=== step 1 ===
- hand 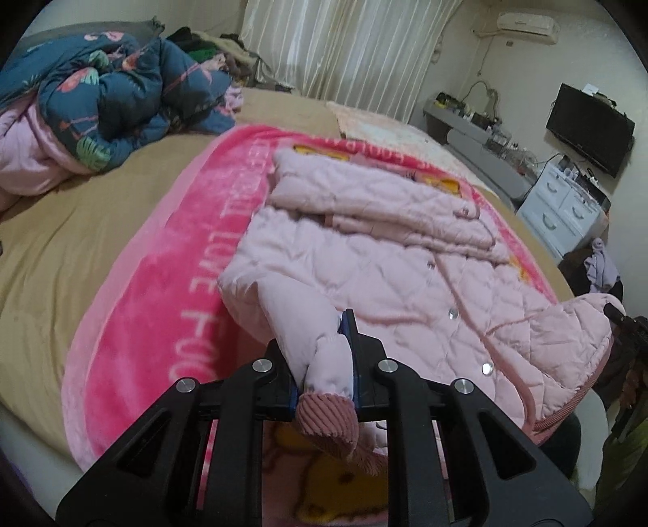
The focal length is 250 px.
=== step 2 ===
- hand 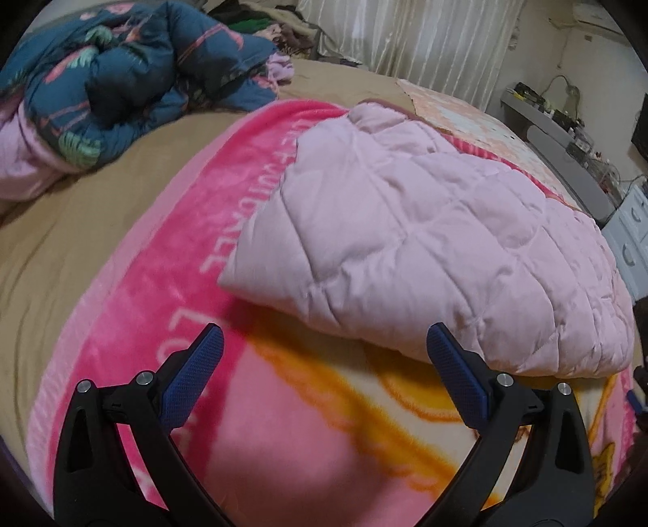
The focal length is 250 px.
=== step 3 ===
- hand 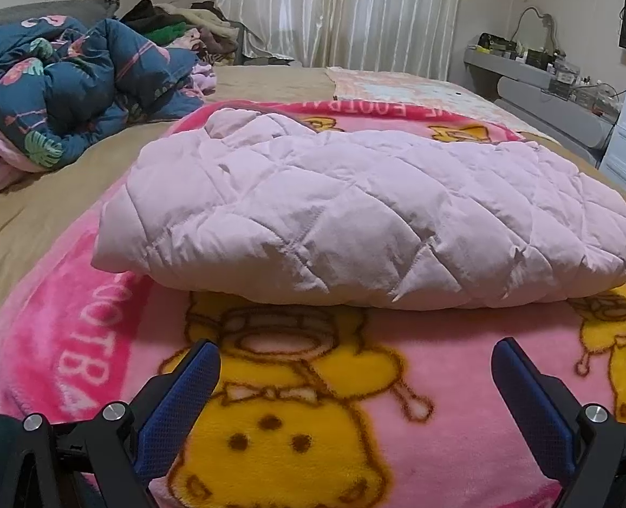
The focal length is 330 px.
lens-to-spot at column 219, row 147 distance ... 340 mm
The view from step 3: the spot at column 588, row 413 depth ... 55 mm
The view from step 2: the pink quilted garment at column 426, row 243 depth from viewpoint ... 153 mm
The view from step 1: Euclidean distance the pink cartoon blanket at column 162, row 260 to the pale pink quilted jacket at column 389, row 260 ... 314 mm
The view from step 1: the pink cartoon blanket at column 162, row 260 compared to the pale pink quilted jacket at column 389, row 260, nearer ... the pink cartoon blanket
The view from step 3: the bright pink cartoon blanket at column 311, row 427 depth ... 207 mm
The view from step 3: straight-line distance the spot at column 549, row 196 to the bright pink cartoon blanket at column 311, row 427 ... 326 mm
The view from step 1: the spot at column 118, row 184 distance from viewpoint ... 394 mm
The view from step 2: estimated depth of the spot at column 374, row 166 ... 202 mm
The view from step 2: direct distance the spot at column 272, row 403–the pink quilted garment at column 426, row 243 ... 153 mm
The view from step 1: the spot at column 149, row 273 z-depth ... 259 mm
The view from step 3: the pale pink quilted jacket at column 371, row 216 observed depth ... 234 mm
